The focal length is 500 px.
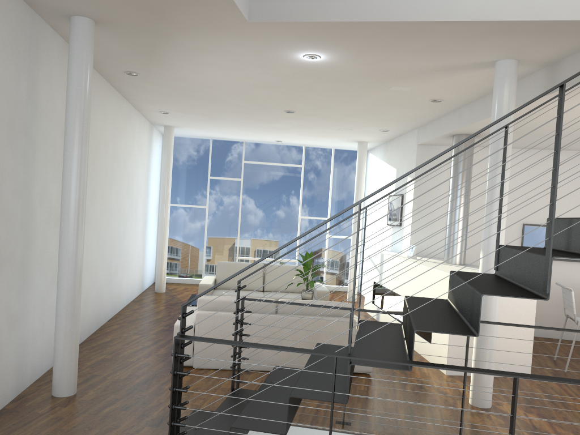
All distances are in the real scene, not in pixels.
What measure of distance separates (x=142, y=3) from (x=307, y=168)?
226 inches

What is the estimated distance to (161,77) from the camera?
14.7 ft

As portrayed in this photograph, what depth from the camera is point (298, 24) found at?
303 cm

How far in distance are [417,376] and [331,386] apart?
2085 millimetres

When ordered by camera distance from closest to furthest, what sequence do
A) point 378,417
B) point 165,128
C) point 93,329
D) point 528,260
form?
point 528,260
point 378,417
point 93,329
point 165,128

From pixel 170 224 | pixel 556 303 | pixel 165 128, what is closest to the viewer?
pixel 556 303

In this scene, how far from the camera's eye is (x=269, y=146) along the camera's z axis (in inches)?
331

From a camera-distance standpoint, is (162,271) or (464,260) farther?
(162,271)

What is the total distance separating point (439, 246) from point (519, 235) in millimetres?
925

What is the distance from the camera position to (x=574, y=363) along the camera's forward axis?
4.83 m

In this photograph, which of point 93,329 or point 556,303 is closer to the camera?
point 93,329

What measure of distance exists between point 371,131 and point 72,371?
471cm

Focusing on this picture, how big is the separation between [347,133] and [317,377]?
4.99 meters

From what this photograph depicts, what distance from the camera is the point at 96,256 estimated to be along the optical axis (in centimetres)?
477

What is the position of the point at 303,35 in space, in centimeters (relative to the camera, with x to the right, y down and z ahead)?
(9, -125, 321)

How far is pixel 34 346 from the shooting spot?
134 inches

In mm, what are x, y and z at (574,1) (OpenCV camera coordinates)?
(1538, -1235, 2713)

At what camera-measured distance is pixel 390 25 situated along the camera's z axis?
295 cm

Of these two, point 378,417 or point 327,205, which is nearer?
point 378,417

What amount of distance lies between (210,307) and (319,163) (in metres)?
4.95

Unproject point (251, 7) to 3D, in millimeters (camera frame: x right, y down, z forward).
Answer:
(-234, -1351, 3035)

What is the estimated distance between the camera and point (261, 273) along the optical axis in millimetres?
6680

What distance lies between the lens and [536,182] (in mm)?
5886
